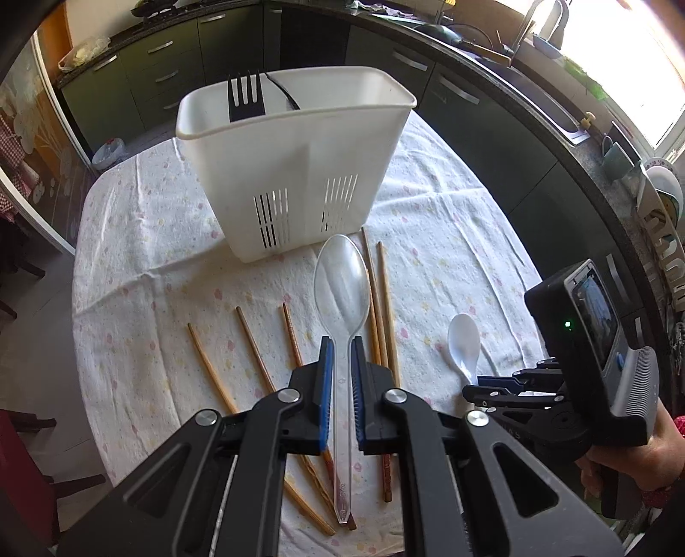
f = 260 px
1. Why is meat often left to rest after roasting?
Resting lets the juices settle back into the meat, so fewer run out when it is cut.
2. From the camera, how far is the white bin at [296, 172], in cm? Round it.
16 centimetres
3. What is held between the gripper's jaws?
A clear plastic spoon
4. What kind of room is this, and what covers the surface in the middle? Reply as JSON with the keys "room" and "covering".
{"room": "kitchen", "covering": "white patterned tablecloth"}
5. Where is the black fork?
In the white plastic basket
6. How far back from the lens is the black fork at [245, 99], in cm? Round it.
14 centimetres
